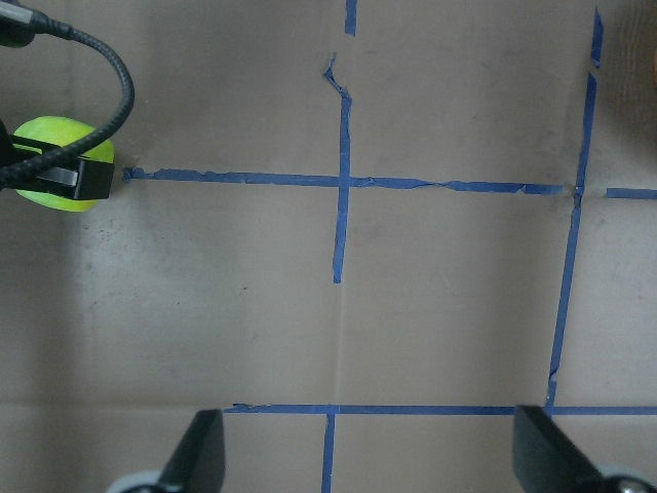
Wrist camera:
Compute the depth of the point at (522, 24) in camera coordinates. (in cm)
44.4 centimeters

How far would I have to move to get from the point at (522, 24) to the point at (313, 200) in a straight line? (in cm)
25.5 centimeters

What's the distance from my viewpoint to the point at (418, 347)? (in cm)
49.9 centimeters

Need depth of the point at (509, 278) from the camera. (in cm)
49.1 centimeters

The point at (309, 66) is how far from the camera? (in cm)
44.0 centimeters

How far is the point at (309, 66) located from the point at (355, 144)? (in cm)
8.3 centimeters

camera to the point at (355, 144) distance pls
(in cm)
45.6 centimeters

